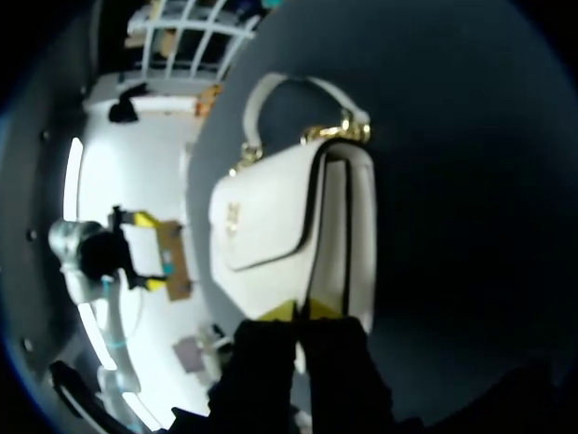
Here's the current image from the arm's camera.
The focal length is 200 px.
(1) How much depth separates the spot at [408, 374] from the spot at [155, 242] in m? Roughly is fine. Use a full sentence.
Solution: The difference in camera distance, the spot at [155, 242] minus the spot at [408, 374], is 2.1 meters.
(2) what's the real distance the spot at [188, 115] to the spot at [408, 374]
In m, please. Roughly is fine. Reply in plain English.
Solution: Straight-line distance, the spot at [188, 115] to the spot at [408, 374]: 3.4 meters.
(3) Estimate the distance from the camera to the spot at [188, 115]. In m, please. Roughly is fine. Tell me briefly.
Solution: The spot at [188, 115] sits 2.5 meters from the camera.
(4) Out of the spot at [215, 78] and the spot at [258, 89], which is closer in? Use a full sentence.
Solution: Between the spot at [215, 78] and the spot at [258, 89], the one closer to the camera is the spot at [258, 89].
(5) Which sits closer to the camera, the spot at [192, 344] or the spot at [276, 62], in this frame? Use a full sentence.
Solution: Comparing the spot at [192, 344] with the spot at [276, 62], the nearer to the camera is the spot at [276, 62].
